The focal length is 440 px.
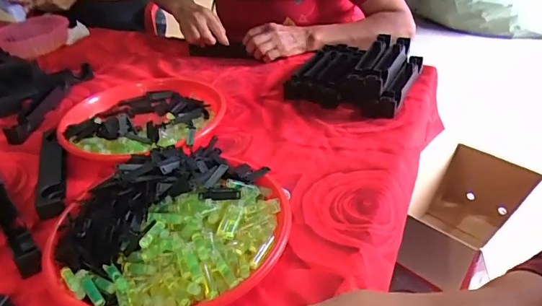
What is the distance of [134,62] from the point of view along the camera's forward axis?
92.4cm

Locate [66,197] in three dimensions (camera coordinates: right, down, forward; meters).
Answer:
(-0.260, 0.056, 0.557)

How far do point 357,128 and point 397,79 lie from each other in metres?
0.162

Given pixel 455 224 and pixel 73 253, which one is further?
pixel 455 224

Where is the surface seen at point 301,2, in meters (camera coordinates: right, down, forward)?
(0.067, -0.329, 0.959)

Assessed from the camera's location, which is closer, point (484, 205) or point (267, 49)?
point (267, 49)

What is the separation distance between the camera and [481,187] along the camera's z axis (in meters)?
1.281

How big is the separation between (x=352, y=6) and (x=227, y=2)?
1.026 feet

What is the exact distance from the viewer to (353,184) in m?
0.552

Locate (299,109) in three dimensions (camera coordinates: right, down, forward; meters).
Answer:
(0.047, -0.072, 0.727)

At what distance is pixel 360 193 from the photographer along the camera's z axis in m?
0.537

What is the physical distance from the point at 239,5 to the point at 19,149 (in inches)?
21.07

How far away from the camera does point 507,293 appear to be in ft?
0.803

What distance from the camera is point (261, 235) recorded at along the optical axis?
45.3 centimetres

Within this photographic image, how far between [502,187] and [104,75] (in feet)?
3.666

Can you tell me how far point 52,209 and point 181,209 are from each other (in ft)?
0.578

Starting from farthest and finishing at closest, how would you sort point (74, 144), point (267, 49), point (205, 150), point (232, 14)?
point (232, 14), point (267, 49), point (74, 144), point (205, 150)

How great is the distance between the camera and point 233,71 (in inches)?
33.38

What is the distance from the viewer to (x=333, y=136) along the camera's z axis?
0.653m

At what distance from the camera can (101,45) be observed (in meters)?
1.000

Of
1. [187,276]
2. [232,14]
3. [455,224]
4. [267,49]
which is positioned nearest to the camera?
[187,276]

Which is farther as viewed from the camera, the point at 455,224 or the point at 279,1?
the point at 455,224

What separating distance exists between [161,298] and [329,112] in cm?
42.0
